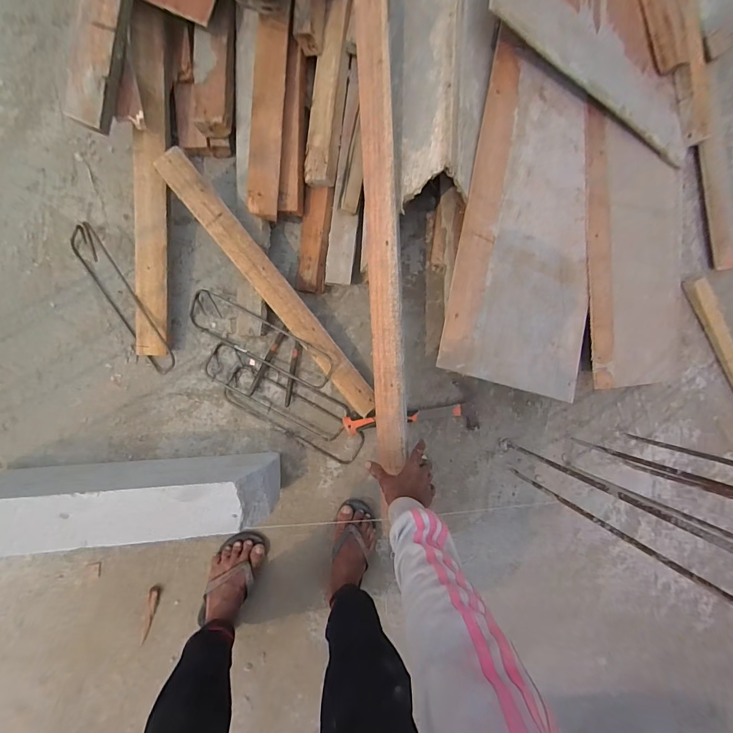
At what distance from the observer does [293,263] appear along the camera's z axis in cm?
87.7

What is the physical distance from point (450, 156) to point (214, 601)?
3.362 feet

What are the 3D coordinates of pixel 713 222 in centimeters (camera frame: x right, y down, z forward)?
(93.6, -38.8, 99.9)

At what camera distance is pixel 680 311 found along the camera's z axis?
990mm

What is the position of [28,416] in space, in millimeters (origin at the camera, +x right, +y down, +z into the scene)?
(-742, 109, 811)

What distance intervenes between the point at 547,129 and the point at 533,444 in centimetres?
72.8

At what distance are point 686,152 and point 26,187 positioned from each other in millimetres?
1603

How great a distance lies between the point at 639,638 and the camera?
105.7cm

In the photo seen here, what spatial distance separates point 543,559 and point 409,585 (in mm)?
706

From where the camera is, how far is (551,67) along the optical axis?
0.778 metres

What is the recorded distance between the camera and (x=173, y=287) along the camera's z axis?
84.5 centimetres

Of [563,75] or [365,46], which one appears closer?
[365,46]

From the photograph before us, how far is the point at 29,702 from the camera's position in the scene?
81.6 centimetres

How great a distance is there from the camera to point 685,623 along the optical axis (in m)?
1.066

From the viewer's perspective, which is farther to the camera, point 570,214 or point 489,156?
point 570,214

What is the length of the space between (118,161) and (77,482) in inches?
27.27

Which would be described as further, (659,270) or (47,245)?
(659,270)

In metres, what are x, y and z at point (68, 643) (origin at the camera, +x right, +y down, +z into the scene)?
(-0.671, 0.624, 0.832)

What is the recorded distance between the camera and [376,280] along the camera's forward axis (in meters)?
0.688

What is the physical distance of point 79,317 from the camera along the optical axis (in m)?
0.817

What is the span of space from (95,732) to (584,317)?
4.783 feet

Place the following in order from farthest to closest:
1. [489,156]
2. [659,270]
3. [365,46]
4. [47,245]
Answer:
1. [659,270]
2. [47,245]
3. [489,156]
4. [365,46]

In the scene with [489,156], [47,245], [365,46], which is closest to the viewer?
[365,46]
